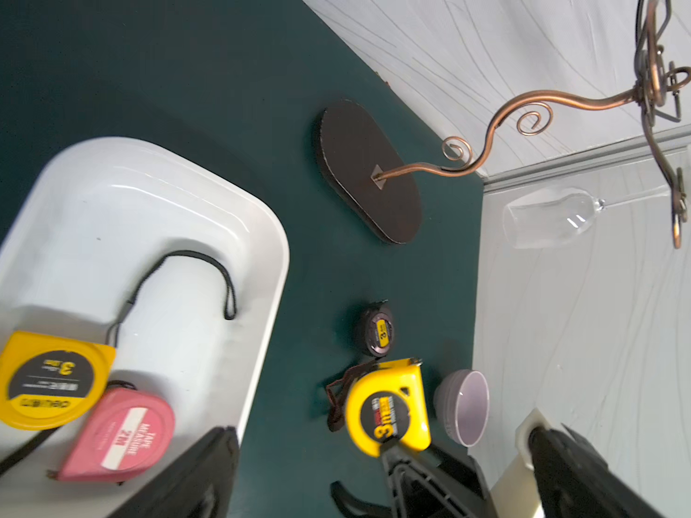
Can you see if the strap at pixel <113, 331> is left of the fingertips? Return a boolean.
True
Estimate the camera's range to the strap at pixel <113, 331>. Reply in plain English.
The z-distance from the camera to the strap at pixel <113, 331> is 24.5 centimetres.
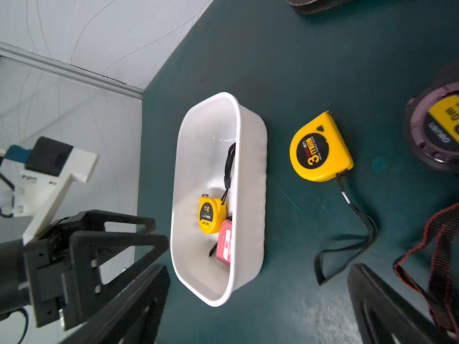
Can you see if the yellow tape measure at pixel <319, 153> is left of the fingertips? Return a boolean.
False
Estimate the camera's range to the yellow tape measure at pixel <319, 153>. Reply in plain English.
The z-distance from the camera to the yellow tape measure at pixel <319, 153> is 19.5 centimetres.
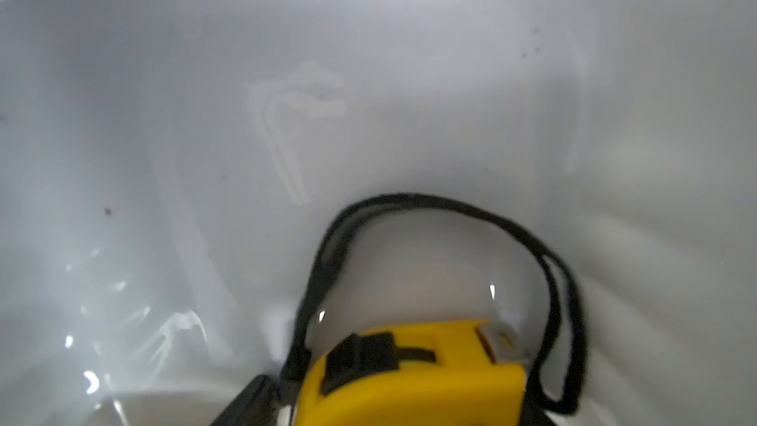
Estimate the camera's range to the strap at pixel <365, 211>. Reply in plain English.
The z-distance from the camera to the strap at pixel <365, 211> is 7.7 centimetres.
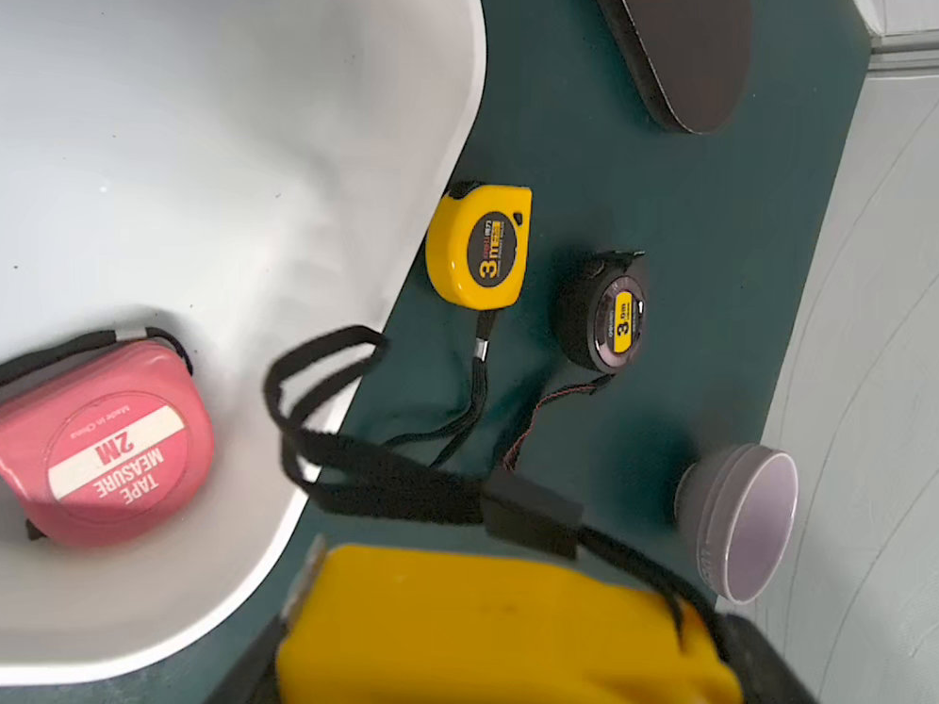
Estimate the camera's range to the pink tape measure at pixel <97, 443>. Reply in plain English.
The z-distance from the camera to the pink tape measure at pixel <97, 443> is 20.3 centimetres.
